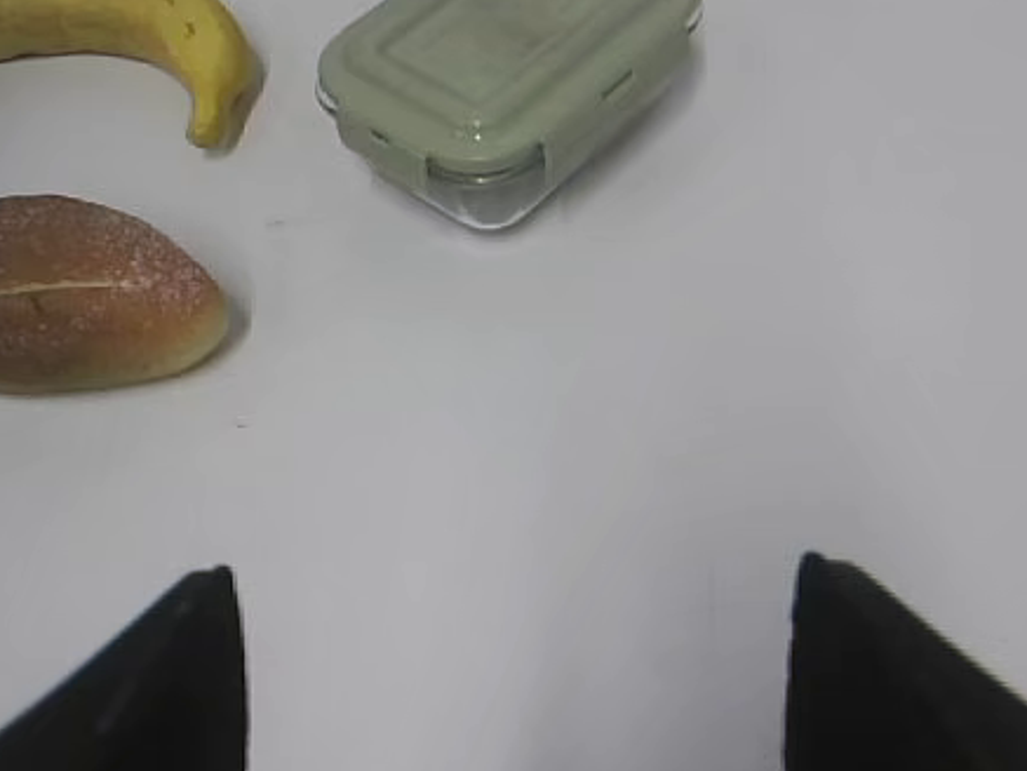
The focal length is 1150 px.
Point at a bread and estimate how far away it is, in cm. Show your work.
Position in the image: (41, 295)
Edge pixels: (61, 198), (61, 391)
Apparent span = 391 - 198 = 193 px
Real span ≈ 6.6 cm
Distance = focal length × real span / apparent span = 1150 × 6.6 / 193 = 39.3 cm
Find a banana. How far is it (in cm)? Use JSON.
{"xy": [31, 8], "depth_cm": 51.3}
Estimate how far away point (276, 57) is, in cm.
52.7
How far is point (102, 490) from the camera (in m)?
0.399
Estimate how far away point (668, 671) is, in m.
0.346
